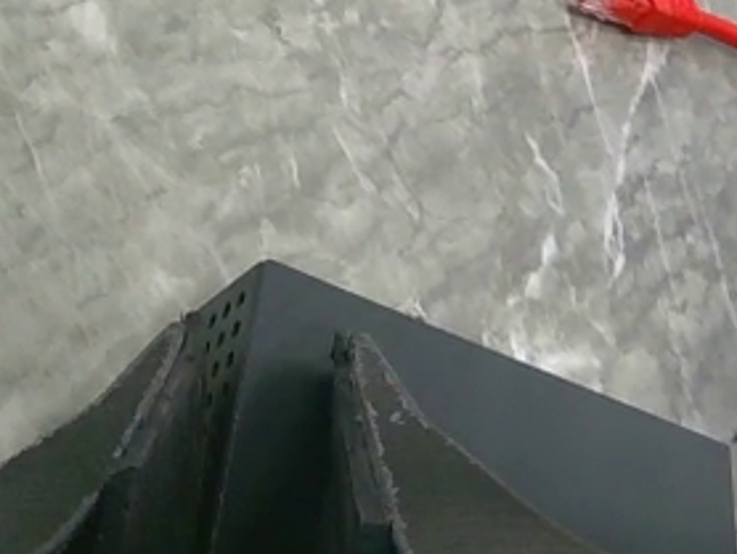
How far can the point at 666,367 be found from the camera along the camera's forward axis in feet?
0.766

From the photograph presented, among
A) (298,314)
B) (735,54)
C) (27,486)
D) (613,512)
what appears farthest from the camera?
(735,54)

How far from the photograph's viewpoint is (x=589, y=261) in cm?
23.2

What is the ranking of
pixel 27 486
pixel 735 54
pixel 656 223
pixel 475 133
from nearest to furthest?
pixel 27 486 → pixel 475 133 → pixel 656 223 → pixel 735 54

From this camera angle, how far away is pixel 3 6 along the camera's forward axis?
0.571 ft

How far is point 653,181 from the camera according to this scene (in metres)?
0.256

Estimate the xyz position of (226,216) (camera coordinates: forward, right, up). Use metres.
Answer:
(0.184, -0.025, 0.011)

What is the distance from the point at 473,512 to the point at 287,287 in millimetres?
73

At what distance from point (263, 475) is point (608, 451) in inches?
2.74

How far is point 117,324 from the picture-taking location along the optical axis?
0.165m

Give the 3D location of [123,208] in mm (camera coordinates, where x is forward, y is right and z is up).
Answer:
(173, -42, 12)

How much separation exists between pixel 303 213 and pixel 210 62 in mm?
34

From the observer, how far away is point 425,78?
0.226 m

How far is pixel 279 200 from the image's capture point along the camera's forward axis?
0.629 feet

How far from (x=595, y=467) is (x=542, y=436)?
12mm

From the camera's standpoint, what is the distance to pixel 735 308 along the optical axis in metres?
0.255

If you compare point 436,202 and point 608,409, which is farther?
point 436,202

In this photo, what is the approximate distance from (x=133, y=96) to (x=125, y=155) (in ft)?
0.040

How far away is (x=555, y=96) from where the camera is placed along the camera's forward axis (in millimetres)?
248

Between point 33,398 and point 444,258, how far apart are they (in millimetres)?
88

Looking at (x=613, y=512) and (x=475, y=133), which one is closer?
(x=613, y=512)

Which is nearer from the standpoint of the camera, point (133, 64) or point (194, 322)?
point (194, 322)

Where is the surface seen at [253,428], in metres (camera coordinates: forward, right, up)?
(0.138, -0.015, -0.020)
